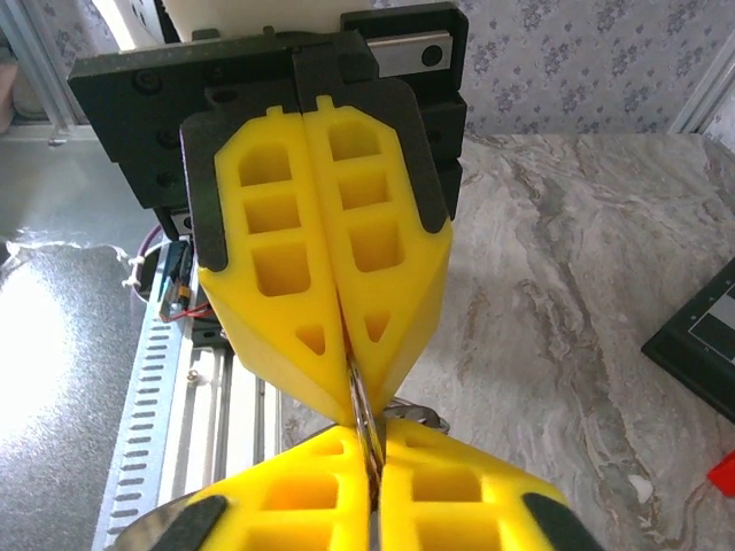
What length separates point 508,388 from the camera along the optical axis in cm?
41.5

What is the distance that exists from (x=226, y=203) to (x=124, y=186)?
0.555m

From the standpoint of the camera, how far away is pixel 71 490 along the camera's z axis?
33.4 centimetres

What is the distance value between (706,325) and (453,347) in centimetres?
24.5

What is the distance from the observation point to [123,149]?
0.381 feet

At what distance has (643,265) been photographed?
53.4cm

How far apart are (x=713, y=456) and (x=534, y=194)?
0.357 m

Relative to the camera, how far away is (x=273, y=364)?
0.290ft

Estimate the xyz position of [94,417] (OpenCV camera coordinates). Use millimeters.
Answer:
(-230, 118, 372)

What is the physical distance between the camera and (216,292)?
8.3 centimetres

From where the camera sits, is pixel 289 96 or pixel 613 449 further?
pixel 613 449

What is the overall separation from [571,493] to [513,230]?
30.8cm

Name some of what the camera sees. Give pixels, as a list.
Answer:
- keyring (360, 402)

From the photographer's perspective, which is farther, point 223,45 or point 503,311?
point 503,311

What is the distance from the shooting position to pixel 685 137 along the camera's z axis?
744mm

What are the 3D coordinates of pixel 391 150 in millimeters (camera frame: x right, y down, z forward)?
(5, -27, 96)

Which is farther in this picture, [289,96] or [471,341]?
[471,341]

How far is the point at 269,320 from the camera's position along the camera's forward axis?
0.270 ft
